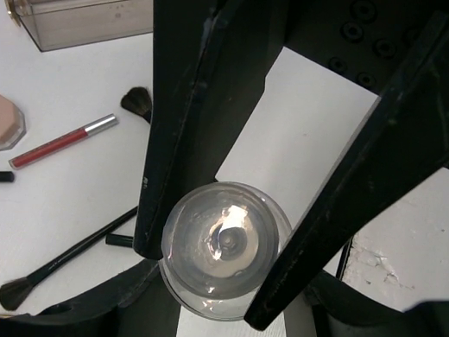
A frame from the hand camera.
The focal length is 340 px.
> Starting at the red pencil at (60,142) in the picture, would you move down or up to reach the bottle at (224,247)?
down
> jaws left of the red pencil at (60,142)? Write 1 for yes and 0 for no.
0
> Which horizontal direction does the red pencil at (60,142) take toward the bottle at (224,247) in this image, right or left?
right
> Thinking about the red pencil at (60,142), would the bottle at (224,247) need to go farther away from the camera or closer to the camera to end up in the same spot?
farther
